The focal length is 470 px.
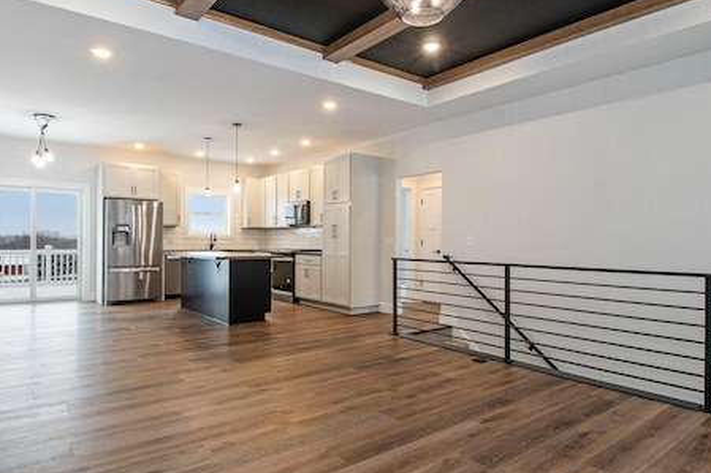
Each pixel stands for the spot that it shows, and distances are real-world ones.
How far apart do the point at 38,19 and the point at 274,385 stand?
10.8ft

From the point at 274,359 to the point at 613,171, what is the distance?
380cm

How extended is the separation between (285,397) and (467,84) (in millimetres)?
3816

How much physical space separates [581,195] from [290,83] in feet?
10.6

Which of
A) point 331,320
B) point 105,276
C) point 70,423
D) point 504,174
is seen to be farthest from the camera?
point 105,276

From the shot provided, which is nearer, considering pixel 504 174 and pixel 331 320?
pixel 504 174

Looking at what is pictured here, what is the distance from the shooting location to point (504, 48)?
4638 millimetres

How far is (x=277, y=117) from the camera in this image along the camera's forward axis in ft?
20.4

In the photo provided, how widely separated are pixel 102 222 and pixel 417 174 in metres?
5.52

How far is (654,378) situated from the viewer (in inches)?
174

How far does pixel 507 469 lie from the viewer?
2.51 meters

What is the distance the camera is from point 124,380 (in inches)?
152

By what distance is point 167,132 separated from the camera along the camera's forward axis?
7099mm

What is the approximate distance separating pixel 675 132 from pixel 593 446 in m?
2.98

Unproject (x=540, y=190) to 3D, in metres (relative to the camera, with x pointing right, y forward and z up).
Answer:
(2.08, 5.27, 0.52)

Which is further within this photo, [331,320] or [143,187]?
[143,187]

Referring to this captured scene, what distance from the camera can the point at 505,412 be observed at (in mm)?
3298

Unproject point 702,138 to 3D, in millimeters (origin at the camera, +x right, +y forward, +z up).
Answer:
(2985, 4034, 849)

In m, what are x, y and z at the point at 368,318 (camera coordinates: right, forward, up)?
(0.18, 6.88, -1.19)

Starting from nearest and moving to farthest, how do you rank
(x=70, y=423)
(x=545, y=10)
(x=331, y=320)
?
1. (x=70, y=423)
2. (x=545, y=10)
3. (x=331, y=320)

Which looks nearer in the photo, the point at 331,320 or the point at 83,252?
the point at 331,320

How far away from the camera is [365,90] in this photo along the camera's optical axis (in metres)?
5.13

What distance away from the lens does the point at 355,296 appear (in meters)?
7.20
